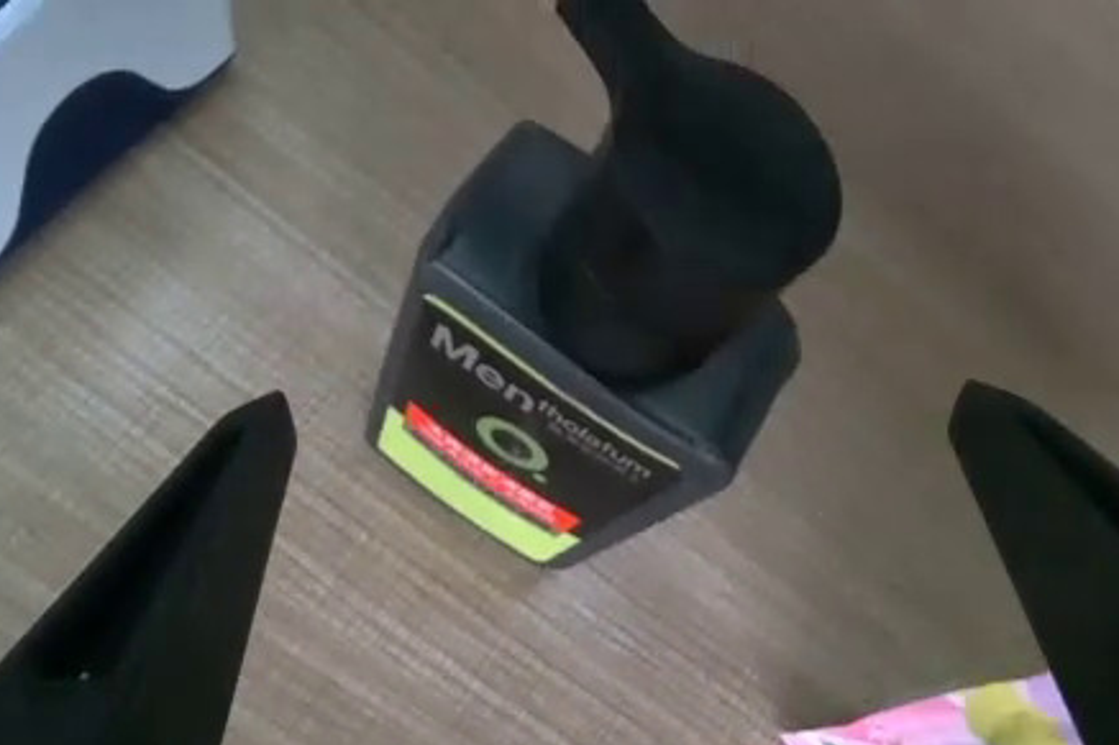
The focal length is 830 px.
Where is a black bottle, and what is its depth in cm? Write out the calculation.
Position in the image: (592, 357)
Opposite edges: (451, 203), (780, 391)
Size in pixels = √((780 − 451)² + (391 − 203)²) = 379 px
True size ≈ 6.4 cm
Depth = focal length × true size ÷ size in pixels = 830 × 6.4 ÷ 379 = 14.0 cm
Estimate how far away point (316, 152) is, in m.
0.231
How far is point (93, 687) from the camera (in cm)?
7.3
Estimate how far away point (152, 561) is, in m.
0.089
